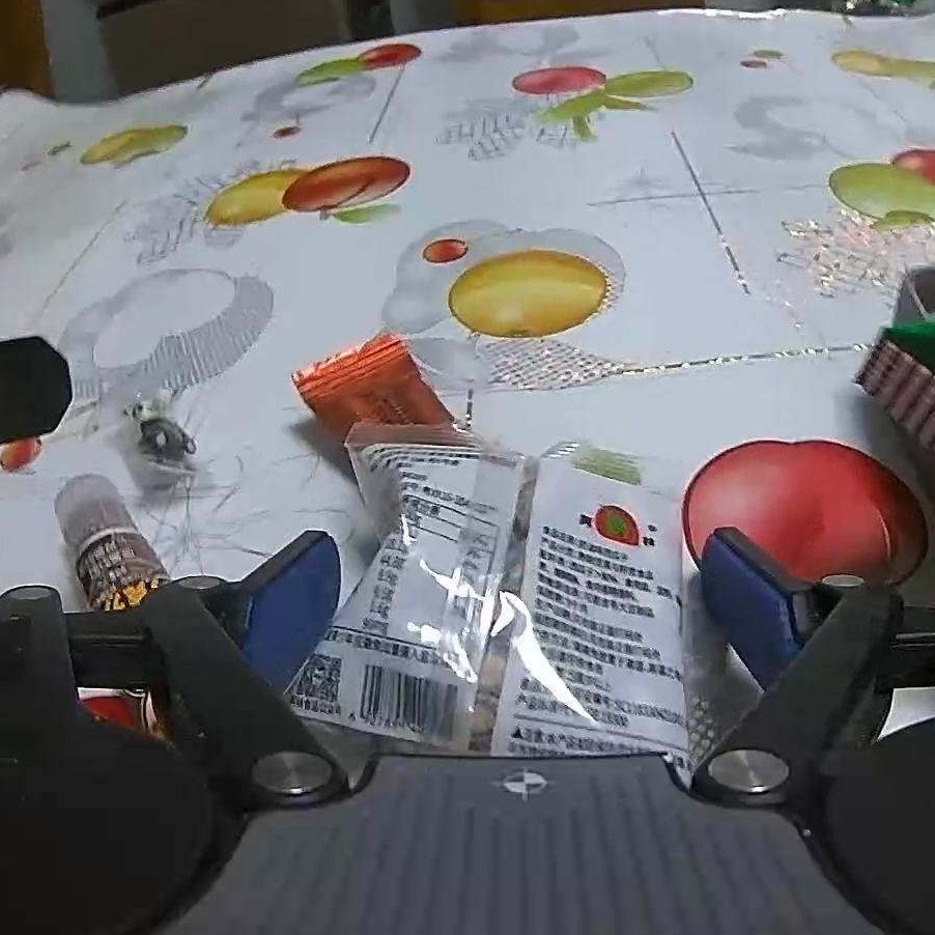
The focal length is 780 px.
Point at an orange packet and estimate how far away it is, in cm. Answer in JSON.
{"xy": [377, 384], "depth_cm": 21.0}
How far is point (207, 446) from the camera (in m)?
0.220
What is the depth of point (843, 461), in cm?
18.9
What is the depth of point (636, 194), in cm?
31.7
